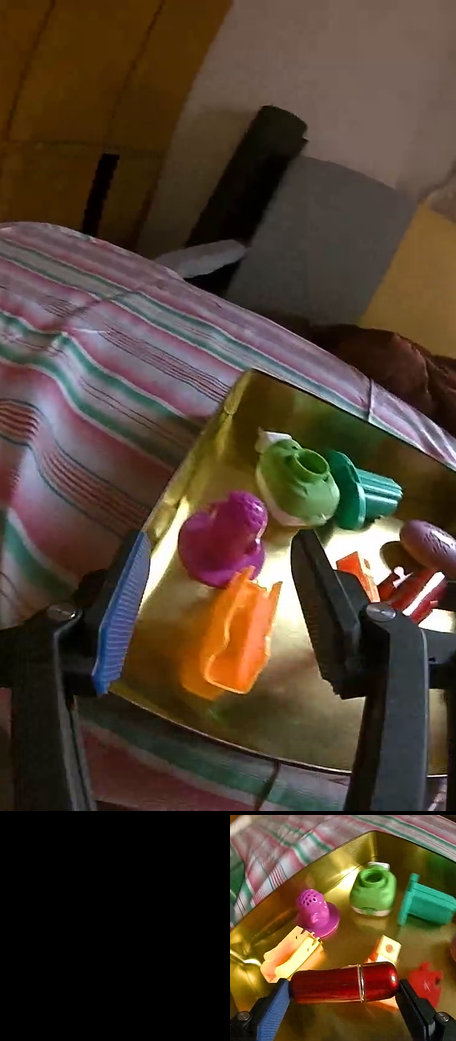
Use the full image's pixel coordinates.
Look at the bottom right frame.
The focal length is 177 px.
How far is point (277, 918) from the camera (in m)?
0.223
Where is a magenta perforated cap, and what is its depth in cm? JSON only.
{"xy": [315, 911], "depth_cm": 18.4}
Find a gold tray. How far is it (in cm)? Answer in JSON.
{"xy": [429, 864], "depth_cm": 19.8}
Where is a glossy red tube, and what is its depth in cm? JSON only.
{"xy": [344, 983], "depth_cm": 10.3}
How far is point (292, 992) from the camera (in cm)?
10.8
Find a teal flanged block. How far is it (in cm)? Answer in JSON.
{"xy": [427, 902], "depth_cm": 16.5}
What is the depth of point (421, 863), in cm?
20.7
